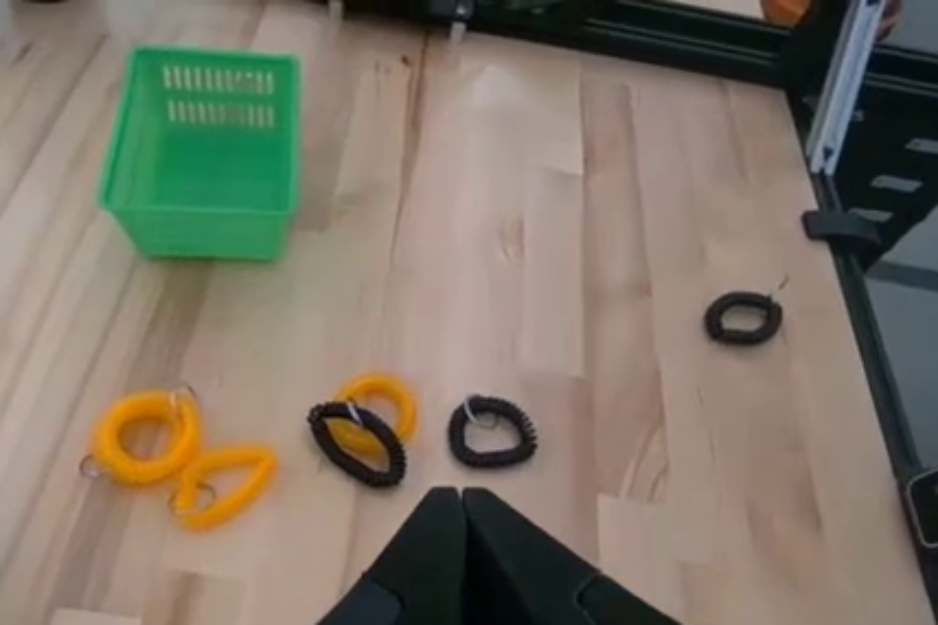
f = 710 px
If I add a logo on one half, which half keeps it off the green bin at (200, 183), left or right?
right

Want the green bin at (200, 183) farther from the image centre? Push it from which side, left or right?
right

